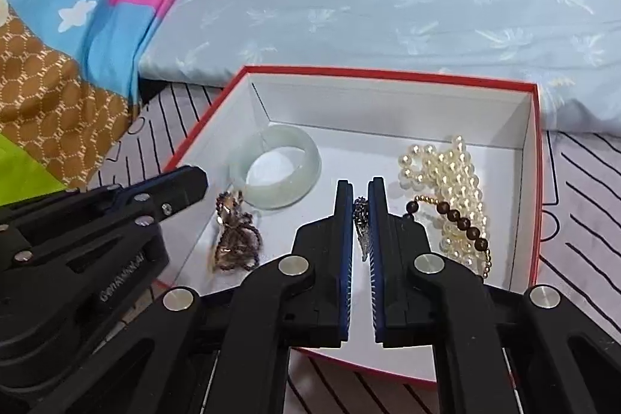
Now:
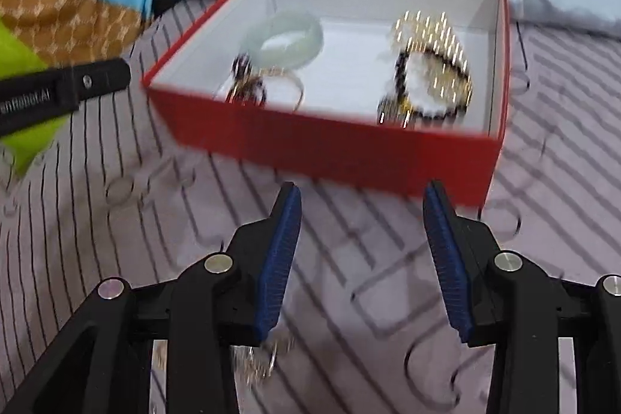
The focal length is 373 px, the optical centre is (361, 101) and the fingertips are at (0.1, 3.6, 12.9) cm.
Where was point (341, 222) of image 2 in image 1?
[338, 404]
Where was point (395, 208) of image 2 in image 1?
[396, 395]
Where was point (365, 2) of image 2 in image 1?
[369, 115]
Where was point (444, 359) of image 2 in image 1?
out of view
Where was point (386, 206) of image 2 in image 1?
[386, 393]
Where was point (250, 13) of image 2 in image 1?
[238, 124]
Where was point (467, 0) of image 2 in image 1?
[490, 116]
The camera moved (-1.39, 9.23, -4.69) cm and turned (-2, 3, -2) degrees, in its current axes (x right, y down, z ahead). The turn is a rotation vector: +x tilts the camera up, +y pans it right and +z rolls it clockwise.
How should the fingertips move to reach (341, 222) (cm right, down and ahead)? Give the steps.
Match in image 1: (338, 404)
Lens distortion: too large to triangulate
Depth ≈ 20.7 cm
Right of the camera ≈ -1.2 cm
Down from the camera ≈ 7.0 cm
From the fingertips = (right, down, depth) − fingertips = (-1.2, 7.0, 20.7) − (0.1, 3.6, 12.9) = (-1.3, 3.4, 7.8) cm
Would the fingertips close on that exact spot? no
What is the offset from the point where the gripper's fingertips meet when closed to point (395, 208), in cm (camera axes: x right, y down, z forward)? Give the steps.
Match in image 1: (396, 395)
Lens distortion: too large to triangulate
Depth ≈ 21.0 cm
Right of the camera ≈ 2.0 cm
Down from the camera ≈ 6.2 cm
From the fingertips = (right, down, depth) − fingertips = (2.0, 6.2, 21.0) − (0.1, 3.6, 12.9) = (1.9, 2.6, 8.1) cm
Would the fingertips close on that exact spot? no
